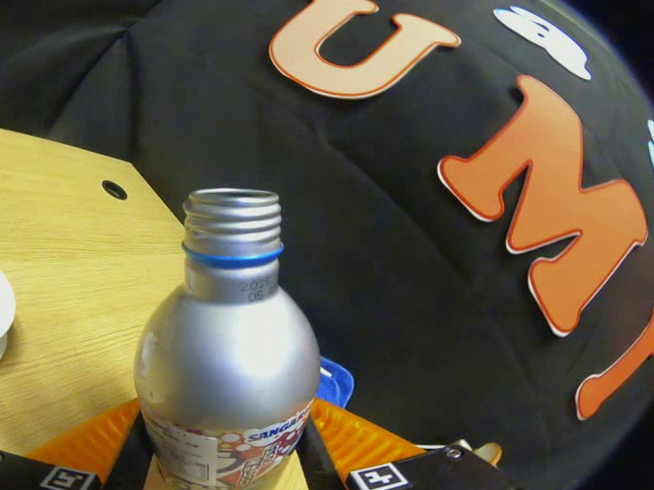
> please estimate depth for the point at (x=253, y=77)
A rough figure will do. Say it as you would aloud.
fifty centimetres
> How far off is the point at (x=137, y=133) from whoever took this picture? A rough figure will do. Say it as you would aloud.
fifty-seven centimetres
> is the point at (x=424, y=263) nearer to camera compared to the point at (x=76, y=143)
Write 1 for yes and 0 for no.
1
> Can you tell if the point at (x=220, y=308) is more than 10 centimetres away from the camera? Write 1 for yes and 0 for no.
0
> Tell me: the point at (x=272, y=279) or the point at (x=125, y=262), which is nearer the camera?
the point at (x=272, y=279)
> The point at (x=125, y=262) from the point at (x=253, y=77), distance? A rough figure will do. Say it as you would aloud.
forty-four centimetres
